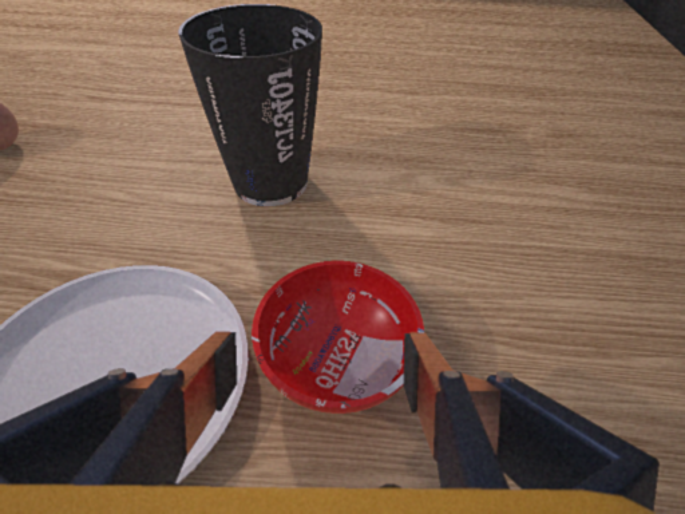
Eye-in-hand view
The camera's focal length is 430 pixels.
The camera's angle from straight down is 42 deg.
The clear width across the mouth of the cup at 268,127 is 7.6 centimetres.
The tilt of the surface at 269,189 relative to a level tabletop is 82 deg.
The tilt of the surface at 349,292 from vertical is 42 deg.
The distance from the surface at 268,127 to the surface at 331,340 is 12.7 centimetres.
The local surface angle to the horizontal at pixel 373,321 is 34 deg.
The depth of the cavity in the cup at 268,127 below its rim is 10.3 centimetres.
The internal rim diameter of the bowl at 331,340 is 7.6 centimetres.
